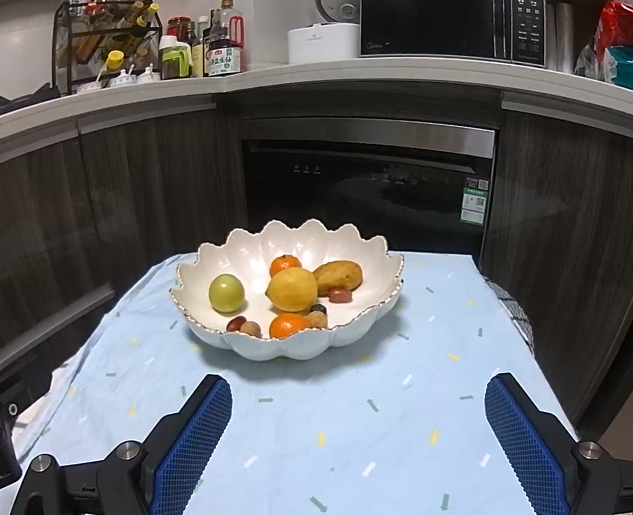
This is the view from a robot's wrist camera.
the surface at column 465, row 338 camera range (mm) = 370
the scalloped bowl seen at column 370, row 258 camera range (mm) = 481
the surface at column 159, row 471 camera range (mm) = 64
the surface at column 599, row 312 camera range (mm) = 485
the surface at column 584, row 465 camera range (mm) = 51
the surface at column 420, row 124 camera range (mm) = 572
